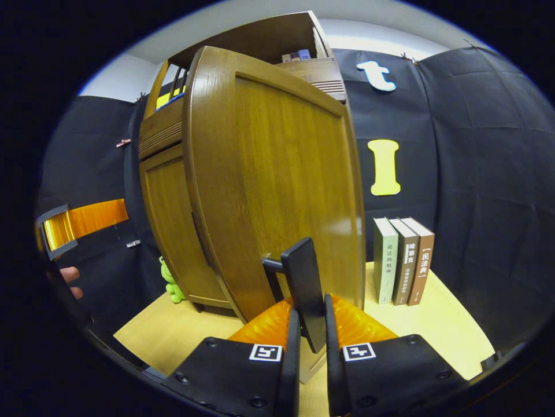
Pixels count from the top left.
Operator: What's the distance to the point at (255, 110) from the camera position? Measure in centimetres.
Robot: 13.5 centimetres
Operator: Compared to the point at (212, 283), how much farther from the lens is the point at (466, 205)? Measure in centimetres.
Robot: 10.2 centimetres
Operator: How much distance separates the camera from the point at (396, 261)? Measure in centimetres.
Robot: 41.0 centimetres
